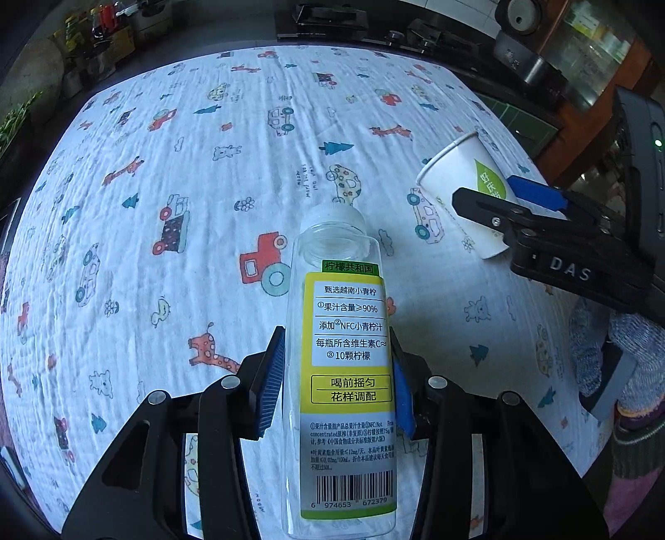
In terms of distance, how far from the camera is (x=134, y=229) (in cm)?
15.7

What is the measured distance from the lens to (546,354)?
167 mm

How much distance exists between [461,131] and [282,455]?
15.26 inches

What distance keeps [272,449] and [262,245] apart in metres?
0.13

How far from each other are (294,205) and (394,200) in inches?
3.14

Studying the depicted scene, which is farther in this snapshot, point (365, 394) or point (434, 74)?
point (434, 74)

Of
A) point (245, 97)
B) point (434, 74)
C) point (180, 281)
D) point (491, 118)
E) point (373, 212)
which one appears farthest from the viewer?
point (434, 74)

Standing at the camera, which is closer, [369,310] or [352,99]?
[369,310]

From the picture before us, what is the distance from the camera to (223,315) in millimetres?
145

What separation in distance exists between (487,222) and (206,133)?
0.827 ft

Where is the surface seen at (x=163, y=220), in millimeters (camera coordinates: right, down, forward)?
(-132, -37, 163)

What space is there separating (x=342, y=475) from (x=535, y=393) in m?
0.20

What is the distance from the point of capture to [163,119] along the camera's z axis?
21.2 cm

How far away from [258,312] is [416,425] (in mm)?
113

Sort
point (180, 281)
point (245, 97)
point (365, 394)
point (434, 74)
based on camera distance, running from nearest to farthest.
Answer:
point (365, 394) → point (180, 281) → point (245, 97) → point (434, 74)

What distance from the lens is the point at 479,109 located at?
331mm

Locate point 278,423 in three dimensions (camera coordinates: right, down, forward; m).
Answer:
(-0.032, 0.089, 0.126)

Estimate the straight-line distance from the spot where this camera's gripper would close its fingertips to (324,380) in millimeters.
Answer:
50

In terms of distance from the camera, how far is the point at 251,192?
0.18 m

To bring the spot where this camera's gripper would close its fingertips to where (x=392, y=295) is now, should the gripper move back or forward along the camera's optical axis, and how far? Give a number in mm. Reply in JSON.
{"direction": "forward", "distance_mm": 37}

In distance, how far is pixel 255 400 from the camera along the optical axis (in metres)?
0.07

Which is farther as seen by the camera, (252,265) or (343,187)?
(343,187)

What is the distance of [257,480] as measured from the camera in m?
0.11

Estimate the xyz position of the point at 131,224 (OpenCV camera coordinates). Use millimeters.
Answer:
(-165, -35, 157)

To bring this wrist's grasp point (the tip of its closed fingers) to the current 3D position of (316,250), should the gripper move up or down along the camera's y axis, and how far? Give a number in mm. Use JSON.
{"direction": "up", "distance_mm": 43}

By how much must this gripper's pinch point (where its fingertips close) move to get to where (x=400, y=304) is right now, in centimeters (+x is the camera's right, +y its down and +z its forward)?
(4.4, -1.1, 3.5)

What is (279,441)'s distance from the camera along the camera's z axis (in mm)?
121
